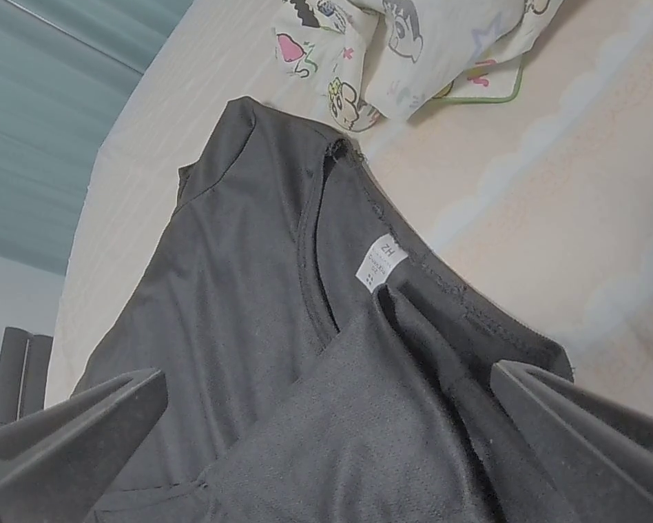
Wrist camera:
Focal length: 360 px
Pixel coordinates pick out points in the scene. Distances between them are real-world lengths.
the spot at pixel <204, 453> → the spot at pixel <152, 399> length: 19 cm
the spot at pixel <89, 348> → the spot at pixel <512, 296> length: 64 cm
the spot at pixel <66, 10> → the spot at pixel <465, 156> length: 173 cm
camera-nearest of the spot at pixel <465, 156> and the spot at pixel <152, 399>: The spot at pixel <152, 399>
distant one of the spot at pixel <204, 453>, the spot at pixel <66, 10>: The spot at pixel <66, 10>
